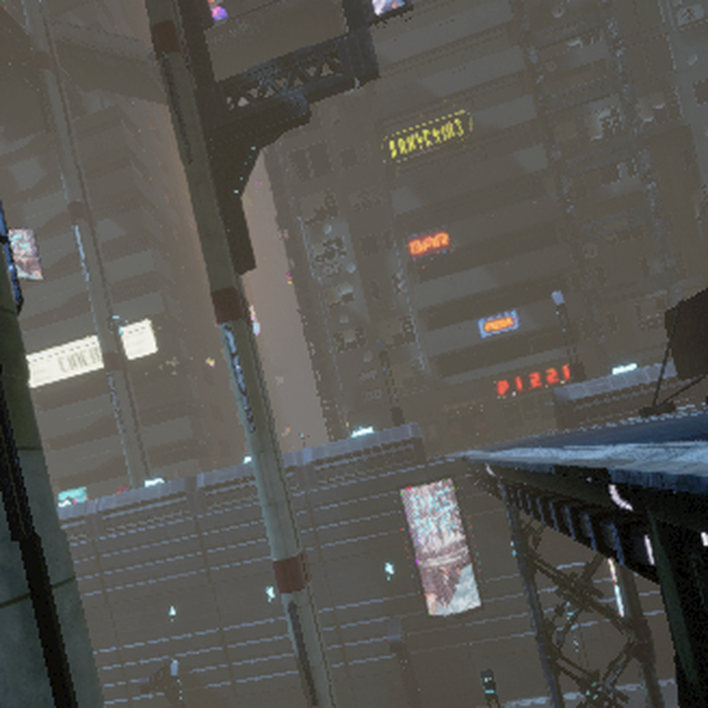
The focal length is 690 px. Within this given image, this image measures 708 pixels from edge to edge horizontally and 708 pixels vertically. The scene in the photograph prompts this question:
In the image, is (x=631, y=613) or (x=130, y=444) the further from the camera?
(x=130, y=444)

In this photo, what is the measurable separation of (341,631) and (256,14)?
34.6 m

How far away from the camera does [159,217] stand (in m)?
53.5

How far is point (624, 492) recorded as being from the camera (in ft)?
28.3

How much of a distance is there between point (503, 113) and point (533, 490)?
112 feet

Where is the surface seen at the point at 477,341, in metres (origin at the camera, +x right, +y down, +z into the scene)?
(7.10, -0.34, 44.33)

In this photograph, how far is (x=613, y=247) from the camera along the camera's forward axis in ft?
161

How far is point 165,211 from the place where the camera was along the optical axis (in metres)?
55.9

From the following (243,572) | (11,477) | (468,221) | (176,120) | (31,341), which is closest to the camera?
(11,477)

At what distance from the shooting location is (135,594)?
112 ft

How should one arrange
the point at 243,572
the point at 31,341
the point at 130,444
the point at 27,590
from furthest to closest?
the point at 31,341 > the point at 130,444 > the point at 243,572 > the point at 27,590

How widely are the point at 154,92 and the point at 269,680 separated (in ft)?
121

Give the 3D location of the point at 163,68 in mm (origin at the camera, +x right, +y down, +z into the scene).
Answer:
(-6478, -9154, 24176)

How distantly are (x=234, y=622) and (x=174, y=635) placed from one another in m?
3.49

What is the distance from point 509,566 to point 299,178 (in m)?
28.6

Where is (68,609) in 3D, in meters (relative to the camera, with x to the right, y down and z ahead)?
(-3.60, 3.21, 7.90)

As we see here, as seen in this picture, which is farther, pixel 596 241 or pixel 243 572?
pixel 596 241

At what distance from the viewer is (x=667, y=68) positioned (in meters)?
49.0

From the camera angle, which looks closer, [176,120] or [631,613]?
[631,613]

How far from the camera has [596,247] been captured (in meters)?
47.5

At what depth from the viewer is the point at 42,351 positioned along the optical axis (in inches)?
1900

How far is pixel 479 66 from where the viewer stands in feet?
153

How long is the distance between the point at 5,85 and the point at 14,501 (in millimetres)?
45618
